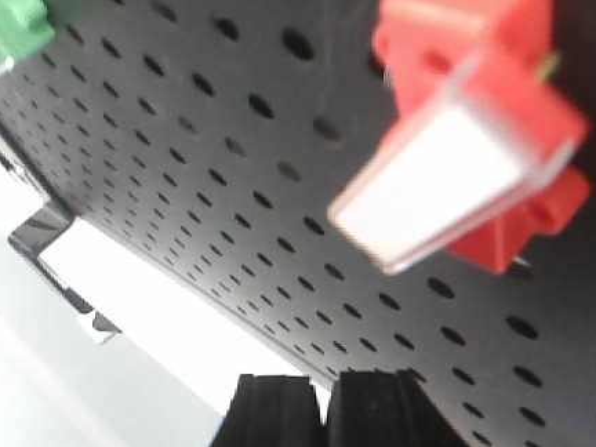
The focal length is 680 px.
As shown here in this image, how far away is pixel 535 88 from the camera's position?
0.07 meters

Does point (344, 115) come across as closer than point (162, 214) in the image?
Yes

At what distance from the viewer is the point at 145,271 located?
0.35m

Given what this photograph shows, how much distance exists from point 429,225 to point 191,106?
10.6 centimetres

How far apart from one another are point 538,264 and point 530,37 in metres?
0.06

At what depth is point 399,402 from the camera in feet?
0.32

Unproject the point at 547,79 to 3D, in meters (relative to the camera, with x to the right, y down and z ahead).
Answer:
(0.031, -0.018, 0.086)

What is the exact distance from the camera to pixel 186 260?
28.8 centimetres

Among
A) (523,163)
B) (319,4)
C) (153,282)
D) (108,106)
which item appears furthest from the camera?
(153,282)

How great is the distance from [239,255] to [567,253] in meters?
0.14

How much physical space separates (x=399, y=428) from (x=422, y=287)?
75 mm

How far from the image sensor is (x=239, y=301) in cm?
28.0

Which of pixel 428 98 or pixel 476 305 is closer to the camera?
pixel 428 98

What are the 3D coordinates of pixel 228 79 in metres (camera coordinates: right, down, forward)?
(-0.015, -0.031, 0.151)

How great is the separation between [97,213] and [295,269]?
0.508ft

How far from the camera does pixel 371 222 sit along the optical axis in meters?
0.09

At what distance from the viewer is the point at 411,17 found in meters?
0.08

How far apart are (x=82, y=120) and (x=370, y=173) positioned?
7.63 inches

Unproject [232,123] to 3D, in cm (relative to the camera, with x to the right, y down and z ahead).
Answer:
(-1.6, -2.4, 16.7)

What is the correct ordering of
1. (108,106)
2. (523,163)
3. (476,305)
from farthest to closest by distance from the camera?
(108,106)
(476,305)
(523,163)

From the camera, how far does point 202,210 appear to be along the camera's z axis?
0.776ft

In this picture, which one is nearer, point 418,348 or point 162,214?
point 418,348

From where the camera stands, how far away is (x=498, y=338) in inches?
6.06
